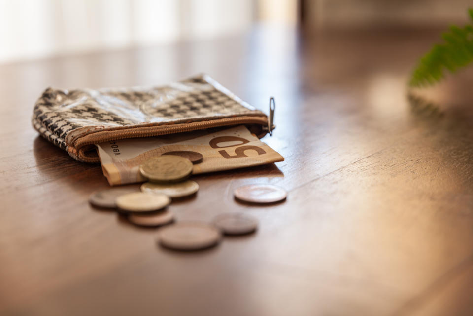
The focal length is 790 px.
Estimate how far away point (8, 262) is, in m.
0.259
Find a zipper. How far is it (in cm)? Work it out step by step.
Location: (164, 129)
Endpoints: (72, 145), (266, 119)
Size in the image = √((266 − 72)² + (145 − 119)²) = 196 px
True size ≈ 8.6 cm
Distance = focal length × true size / size in the image = 790 × 8.6 / 196 = 34.7 cm
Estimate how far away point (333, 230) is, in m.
0.280
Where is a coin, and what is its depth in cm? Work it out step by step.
Location: (189, 236)
Endpoints: (159, 237), (221, 235)
Size in the image = √((221 − 159)² + (237 − 235)²) = 62 px
True size ≈ 2.1 cm
Distance = focal length × true size / size in the image = 790 × 2.1 / 62 = 26.8 cm
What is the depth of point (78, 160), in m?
0.342
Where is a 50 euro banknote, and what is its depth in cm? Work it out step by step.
Location: (199, 142)
Endpoints: (100, 158), (279, 154)
Size in the image = √((279 − 100)² + (158 − 154)²) = 179 px
True size ≈ 7.8 cm
Distance = focal length × true size / size in the image = 790 × 7.8 / 179 = 34.4 cm
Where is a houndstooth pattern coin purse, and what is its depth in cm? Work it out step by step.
Location: (140, 114)
Endpoints: (31, 122), (272, 116)
Size in the image = √((272 − 31)² + (122 − 116)²) = 241 px
True size ≈ 11.5 cm
Distance = focal length × true size / size in the image = 790 × 11.5 / 241 = 37.7 cm
